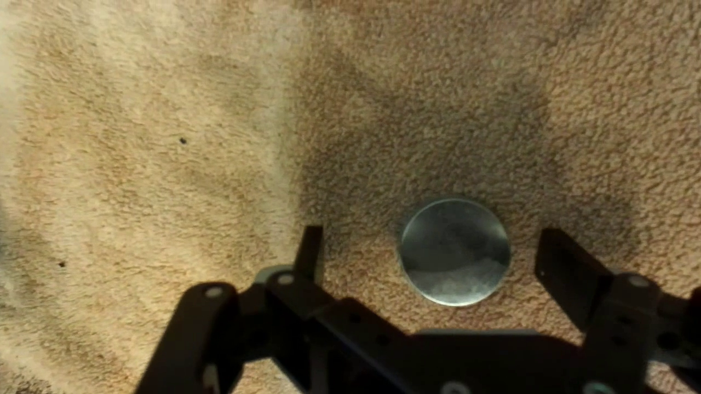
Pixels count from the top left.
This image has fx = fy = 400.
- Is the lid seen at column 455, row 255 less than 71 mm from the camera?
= no
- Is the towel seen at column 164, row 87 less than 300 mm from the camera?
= yes
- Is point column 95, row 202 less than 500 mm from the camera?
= yes
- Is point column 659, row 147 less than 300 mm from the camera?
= yes
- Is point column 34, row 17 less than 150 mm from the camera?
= no
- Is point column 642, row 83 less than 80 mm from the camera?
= no
